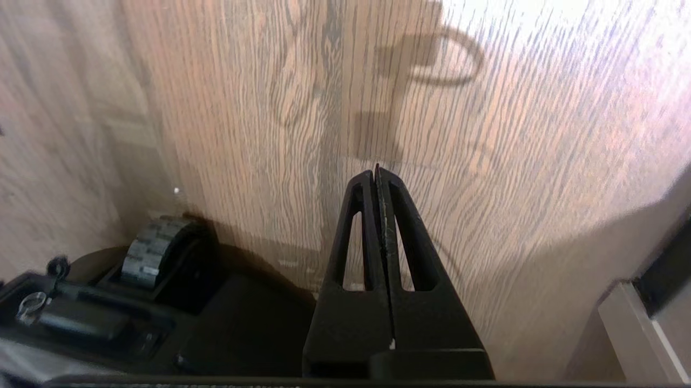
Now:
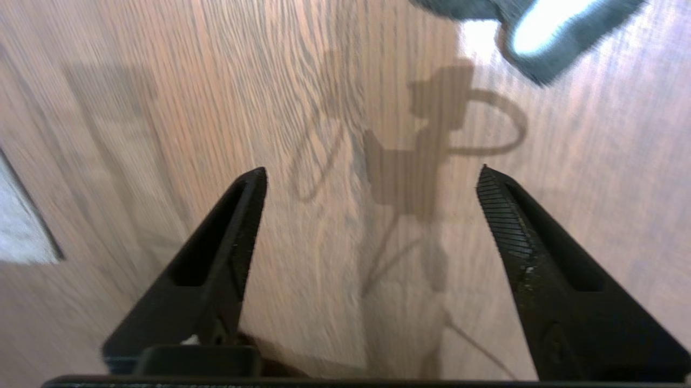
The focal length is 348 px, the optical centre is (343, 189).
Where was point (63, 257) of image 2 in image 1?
[1, 132]
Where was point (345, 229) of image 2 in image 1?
[312, 99]
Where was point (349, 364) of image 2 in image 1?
[304, 245]
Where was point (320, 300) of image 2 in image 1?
[281, 178]
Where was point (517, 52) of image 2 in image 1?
out of view
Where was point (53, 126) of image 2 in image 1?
out of view
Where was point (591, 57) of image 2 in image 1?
out of view
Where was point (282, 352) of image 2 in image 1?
[240, 235]
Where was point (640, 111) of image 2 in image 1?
out of view
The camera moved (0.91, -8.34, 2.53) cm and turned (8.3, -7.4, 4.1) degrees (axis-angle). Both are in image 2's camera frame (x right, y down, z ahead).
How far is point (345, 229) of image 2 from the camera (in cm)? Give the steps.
In image 1: (312, 99)
Lens distortion: small
Corrected for the turn = (312, 99) rotated by (-8.3, 7.4, -4.1) degrees = (353, 152)
Parallax in y = 152 - 229 = -77 px
Pixels from centre = 152 - 189 = -37 px
Depth = (focal length * move down - pixels from centre * move ahead) / parallax = (348 * (-8.34) - (-37) * 2.53) / (-77) = (-2902.32 - (-93.61)) / (-77) = -2808.71 / (-77) = 36.5 cm
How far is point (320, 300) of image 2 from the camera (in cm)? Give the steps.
In image 1: (281, 178)
Lens distortion: small
Corrected for the turn = (281, 178) rotated by (-8.3, 7.4, -4.1) degrees = (328, 231)
Parallax in y = 231 - 300 = -69 px
Pixels from centre = 231 - 189 = 42 px
Depth = (focal length * move down - pixels from centre * move ahead) / parallax = (348 * (-8.34) - 42 * 2.53) / (-69) = (-2902.32 - 106.26) / (-69) = -3008.58 / (-69) = 43.6 cm
